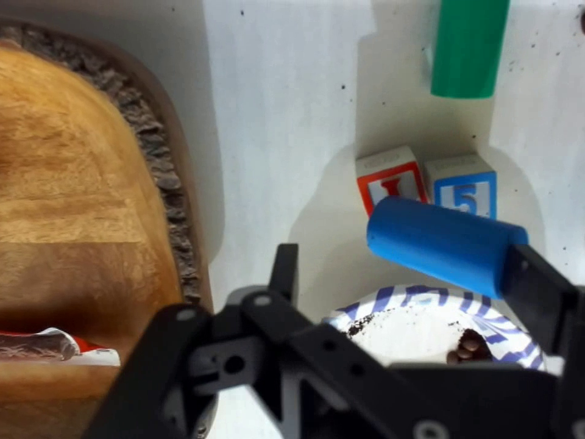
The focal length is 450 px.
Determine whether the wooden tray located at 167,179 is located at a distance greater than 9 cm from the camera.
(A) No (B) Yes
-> (B)
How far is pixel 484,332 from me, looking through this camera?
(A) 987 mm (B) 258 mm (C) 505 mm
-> (B)
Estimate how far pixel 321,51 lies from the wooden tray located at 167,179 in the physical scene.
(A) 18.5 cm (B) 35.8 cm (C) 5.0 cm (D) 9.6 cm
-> (D)
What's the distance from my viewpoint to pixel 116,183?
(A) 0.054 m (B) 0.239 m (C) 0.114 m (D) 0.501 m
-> (B)
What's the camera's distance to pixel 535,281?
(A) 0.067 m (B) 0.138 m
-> (B)
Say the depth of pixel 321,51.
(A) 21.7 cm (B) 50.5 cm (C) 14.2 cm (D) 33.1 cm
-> (A)
